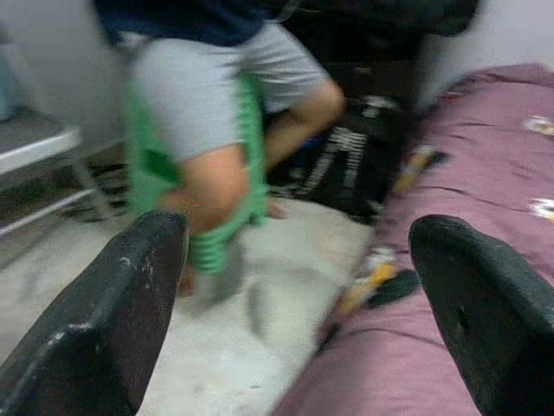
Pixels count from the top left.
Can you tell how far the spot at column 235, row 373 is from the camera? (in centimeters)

~84 cm

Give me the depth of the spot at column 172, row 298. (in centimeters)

~9 cm

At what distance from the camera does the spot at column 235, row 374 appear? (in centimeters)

~83 cm

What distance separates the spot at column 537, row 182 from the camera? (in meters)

~0.78 m

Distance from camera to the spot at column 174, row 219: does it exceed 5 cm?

Yes

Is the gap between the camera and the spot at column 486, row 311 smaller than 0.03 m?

No

